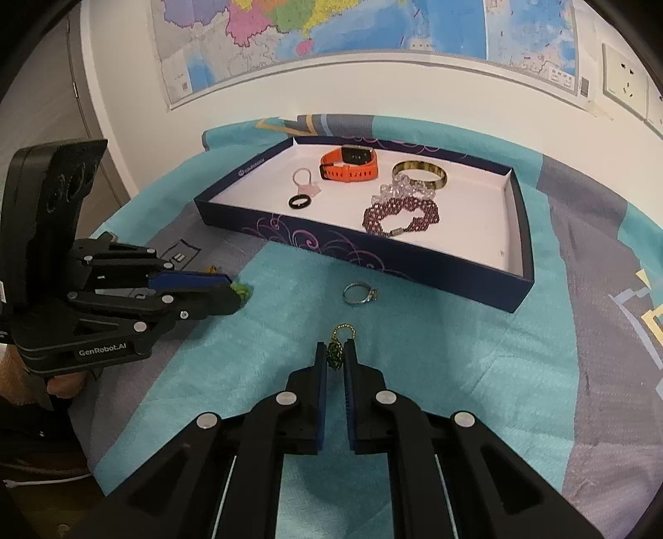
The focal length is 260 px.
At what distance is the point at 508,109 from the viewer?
0.213m

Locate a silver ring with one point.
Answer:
(359, 294)

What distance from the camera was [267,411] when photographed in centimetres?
7.1

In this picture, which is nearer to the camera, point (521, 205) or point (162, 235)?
point (521, 205)

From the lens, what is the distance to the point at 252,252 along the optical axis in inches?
7.97

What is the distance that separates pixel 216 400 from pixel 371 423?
0.315 feet

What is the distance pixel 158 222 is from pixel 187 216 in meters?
0.055

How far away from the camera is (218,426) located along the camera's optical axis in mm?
63

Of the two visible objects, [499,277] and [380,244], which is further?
[380,244]

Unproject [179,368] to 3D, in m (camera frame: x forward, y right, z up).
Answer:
(0.137, -0.099, -0.053)

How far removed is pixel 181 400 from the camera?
0.404 feet

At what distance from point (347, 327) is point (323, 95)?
389 millimetres

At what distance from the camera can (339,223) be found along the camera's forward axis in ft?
0.688

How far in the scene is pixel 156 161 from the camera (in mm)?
718

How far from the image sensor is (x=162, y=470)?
0.042 meters

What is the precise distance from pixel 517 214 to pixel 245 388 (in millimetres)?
246

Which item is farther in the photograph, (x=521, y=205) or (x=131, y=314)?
(x=521, y=205)

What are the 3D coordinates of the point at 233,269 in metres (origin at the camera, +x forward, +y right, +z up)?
(0.191, -0.079, 0.014)
